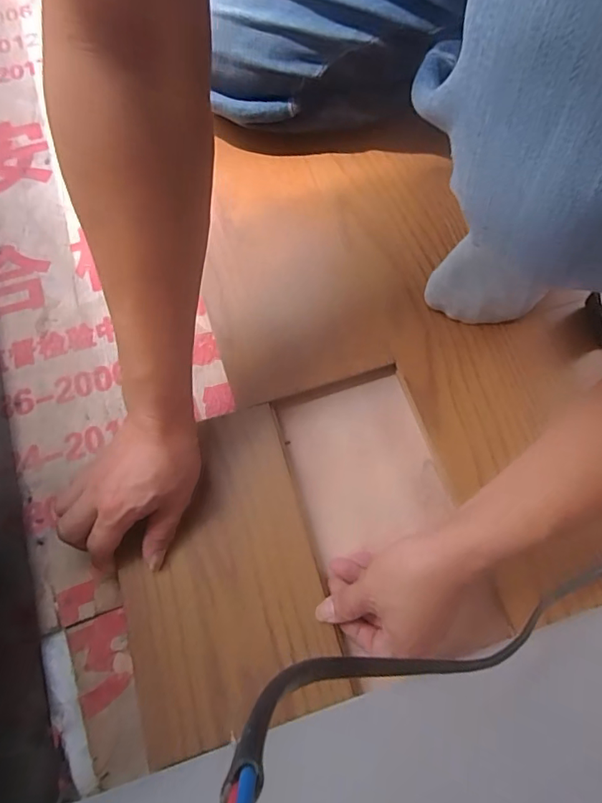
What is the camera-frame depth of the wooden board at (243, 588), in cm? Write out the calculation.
Edge pixels: (268, 405), (153, 770)
True size across the view ~ 33.2 cm
Size in the image = sqrt((268 - 153)**2 + (770 - 405)**2) = 383 px
Focal length ~ 490 px
Depth = focal length * true size / size in the image = 490 * 33.2 / 383 = 42.5 cm
